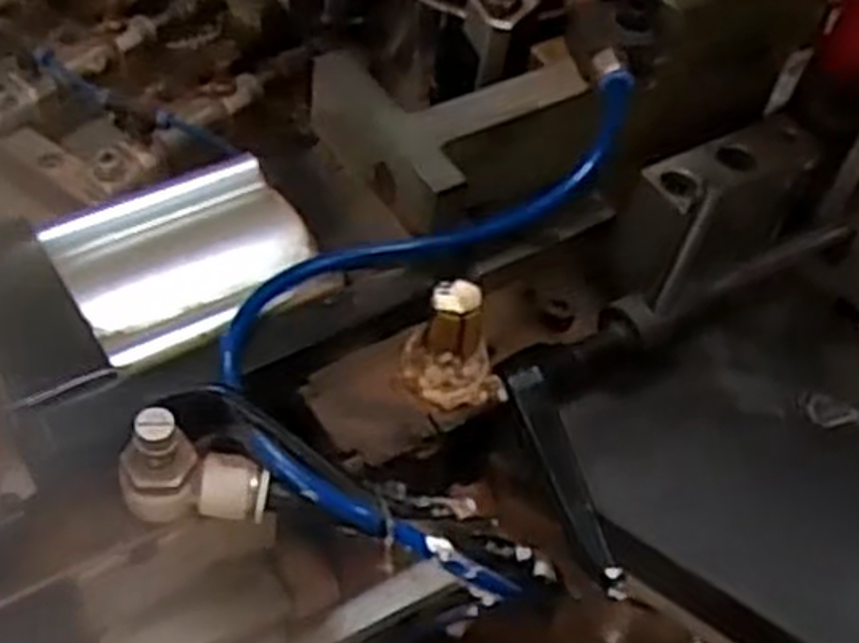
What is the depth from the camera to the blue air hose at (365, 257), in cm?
35.4
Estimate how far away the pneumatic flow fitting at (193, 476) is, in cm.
30.8
